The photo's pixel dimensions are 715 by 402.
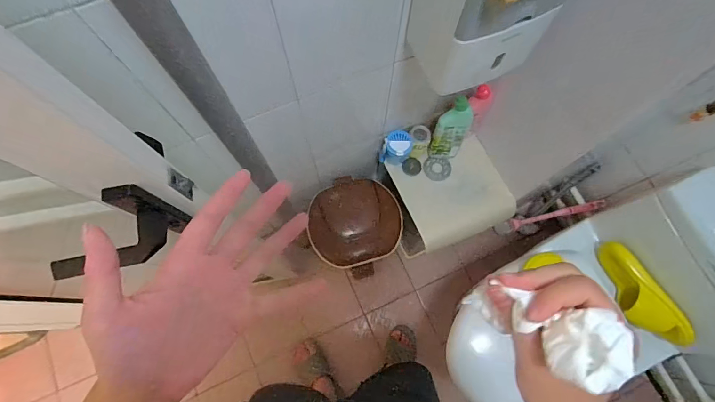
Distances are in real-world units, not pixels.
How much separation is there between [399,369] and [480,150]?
2.146 feet

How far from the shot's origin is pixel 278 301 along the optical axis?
125.1 centimetres

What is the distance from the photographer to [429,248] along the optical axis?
112.3 centimetres

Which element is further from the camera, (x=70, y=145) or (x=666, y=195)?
(x=666, y=195)

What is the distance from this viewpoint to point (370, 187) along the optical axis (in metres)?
1.092

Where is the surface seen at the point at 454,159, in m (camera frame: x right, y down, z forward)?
(0.290, -0.123, 1.097)

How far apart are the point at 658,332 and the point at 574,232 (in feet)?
0.941

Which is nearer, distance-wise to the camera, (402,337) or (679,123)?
(679,123)

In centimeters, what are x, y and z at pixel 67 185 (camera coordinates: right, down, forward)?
(-27.0, -1.5, 35.3)

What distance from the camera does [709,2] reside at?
666mm

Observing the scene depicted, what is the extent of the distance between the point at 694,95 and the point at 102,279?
1.013 m

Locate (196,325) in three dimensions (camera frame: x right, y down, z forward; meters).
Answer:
(-0.112, 0.087, 0.261)

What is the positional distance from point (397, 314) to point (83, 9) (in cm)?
114.5

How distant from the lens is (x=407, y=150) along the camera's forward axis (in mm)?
1007

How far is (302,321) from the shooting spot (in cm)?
126.5

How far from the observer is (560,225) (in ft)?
4.081

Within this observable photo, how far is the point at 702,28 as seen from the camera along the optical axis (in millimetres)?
683

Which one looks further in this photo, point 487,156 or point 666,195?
point 487,156

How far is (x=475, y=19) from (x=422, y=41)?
0.543ft

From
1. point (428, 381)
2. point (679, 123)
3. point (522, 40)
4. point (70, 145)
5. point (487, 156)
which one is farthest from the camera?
point (487, 156)

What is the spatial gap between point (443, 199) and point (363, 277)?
411 millimetres

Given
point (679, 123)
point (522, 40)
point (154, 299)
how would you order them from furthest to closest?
1. point (679, 123)
2. point (522, 40)
3. point (154, 299)

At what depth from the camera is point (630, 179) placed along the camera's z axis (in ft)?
3.174
